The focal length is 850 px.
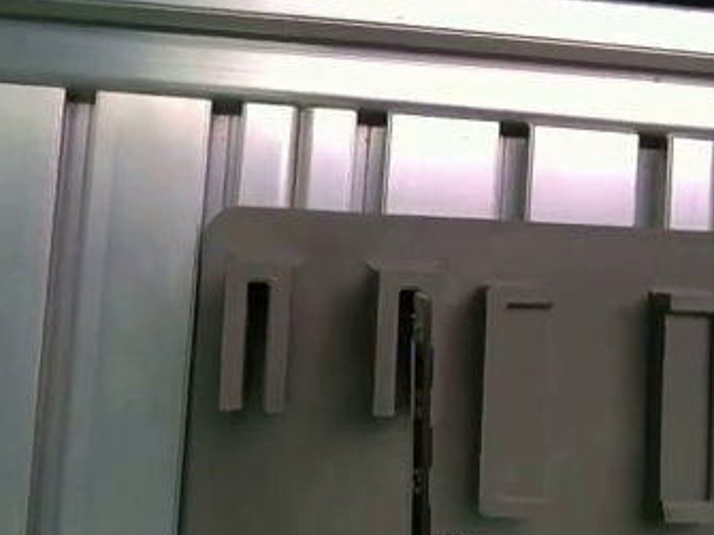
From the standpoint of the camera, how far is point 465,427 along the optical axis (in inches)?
8.79

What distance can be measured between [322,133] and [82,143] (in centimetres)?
6.5

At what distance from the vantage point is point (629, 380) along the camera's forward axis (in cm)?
22.6

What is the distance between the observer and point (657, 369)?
222 millimetres

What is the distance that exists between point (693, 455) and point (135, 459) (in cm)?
14.5

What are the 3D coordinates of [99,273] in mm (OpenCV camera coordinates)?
(-69, 2, 226)

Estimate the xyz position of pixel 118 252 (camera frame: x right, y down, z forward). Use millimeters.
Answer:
(-64, -4, 226)

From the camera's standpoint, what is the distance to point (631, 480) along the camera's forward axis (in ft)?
0.741

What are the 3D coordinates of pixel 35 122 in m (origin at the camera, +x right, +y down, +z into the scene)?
(-0.086, -0.039, 0.225)

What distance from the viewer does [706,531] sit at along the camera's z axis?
0.227m

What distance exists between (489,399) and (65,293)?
115 mm

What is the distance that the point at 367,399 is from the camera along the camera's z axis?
224mm

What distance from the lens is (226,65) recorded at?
0.228 meters

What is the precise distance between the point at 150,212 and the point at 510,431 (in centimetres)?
11.0

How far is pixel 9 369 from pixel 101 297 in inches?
1.20

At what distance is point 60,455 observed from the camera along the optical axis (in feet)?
0.738

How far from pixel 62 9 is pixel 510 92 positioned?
0.408 ft

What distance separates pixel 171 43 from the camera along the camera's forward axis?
0.227m
